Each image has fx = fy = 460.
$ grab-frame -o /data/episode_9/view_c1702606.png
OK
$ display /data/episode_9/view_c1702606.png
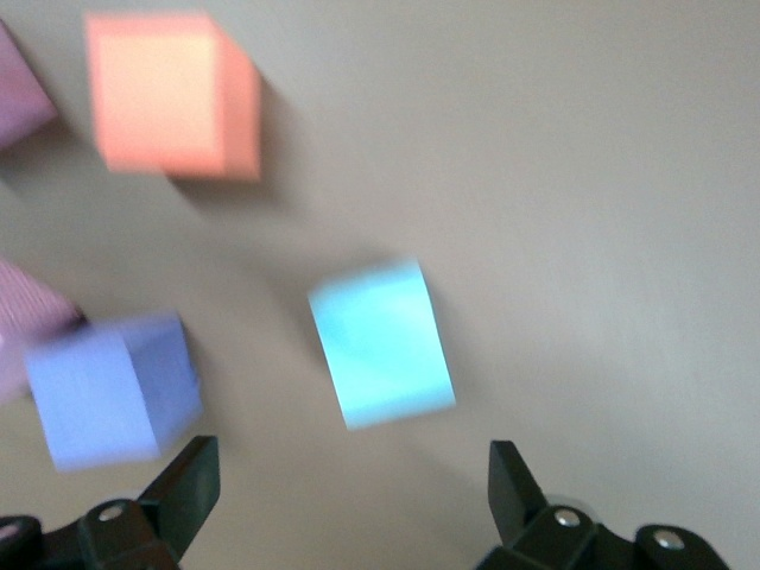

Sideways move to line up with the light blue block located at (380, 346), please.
Around 0.3 inches right.
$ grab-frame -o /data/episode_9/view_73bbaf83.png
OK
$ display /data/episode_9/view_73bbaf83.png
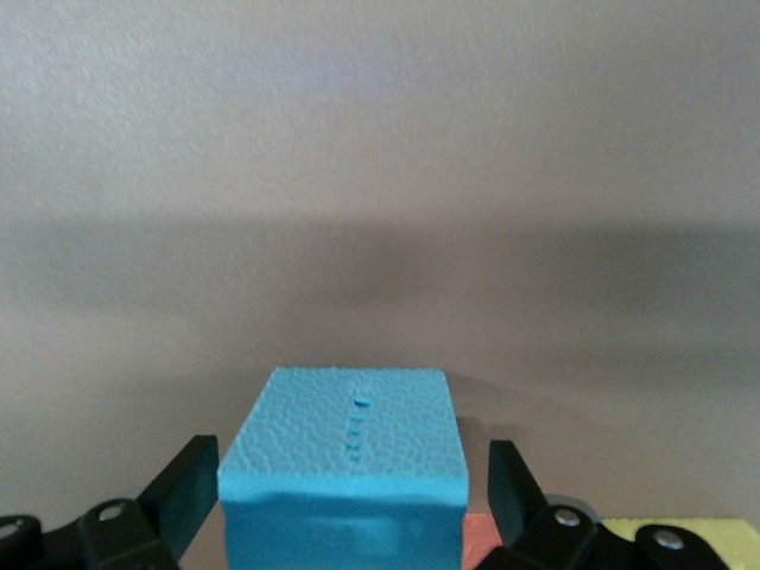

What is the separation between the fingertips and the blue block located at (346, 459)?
My estimate: 2.4 inches.
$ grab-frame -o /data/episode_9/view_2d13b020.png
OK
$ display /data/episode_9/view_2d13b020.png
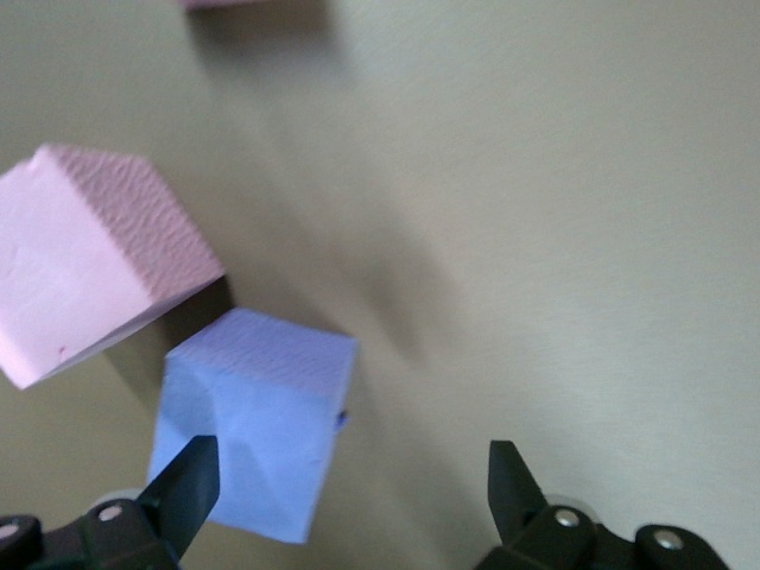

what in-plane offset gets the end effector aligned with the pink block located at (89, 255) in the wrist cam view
It needs 3.4 inches left and 2.9 inches up.
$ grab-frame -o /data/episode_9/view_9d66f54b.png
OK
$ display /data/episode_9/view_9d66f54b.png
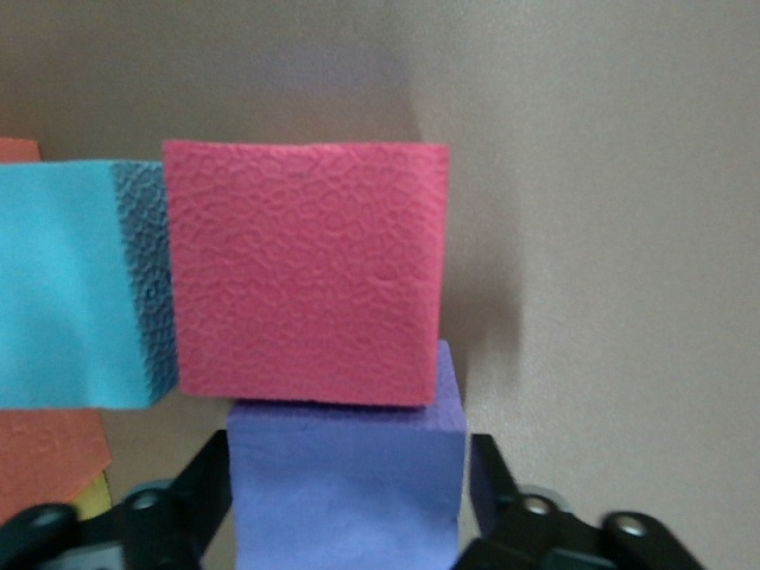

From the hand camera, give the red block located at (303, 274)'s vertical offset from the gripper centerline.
That's 2.8 inches up, gripper frame.
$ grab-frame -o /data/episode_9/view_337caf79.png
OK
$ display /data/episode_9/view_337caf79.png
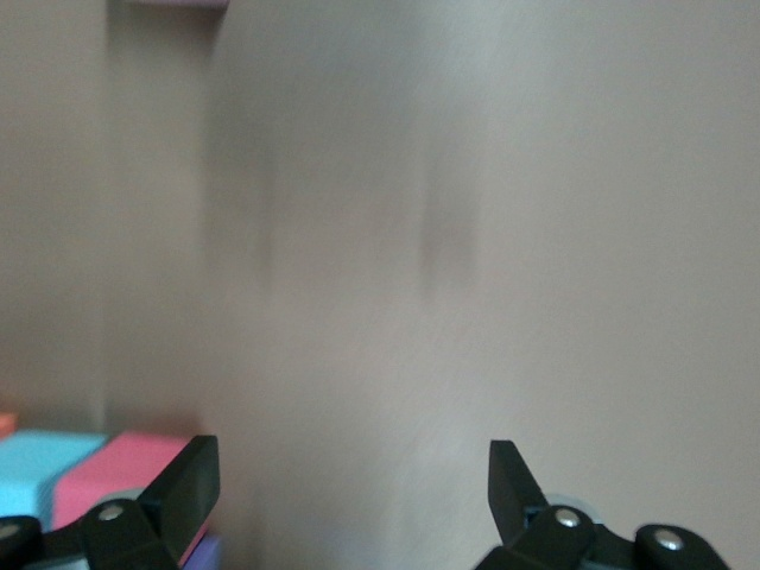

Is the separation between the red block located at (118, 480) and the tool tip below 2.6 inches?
no
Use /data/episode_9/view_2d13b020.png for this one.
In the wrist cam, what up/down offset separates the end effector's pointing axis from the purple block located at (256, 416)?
Approximately 0.8 inches up.
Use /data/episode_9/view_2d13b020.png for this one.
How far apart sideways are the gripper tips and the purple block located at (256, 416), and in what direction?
Something like 1.3 inches left.
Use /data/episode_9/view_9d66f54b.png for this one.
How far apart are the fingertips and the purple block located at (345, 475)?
Around 2.0 inches to the purple block located at (345, 475).
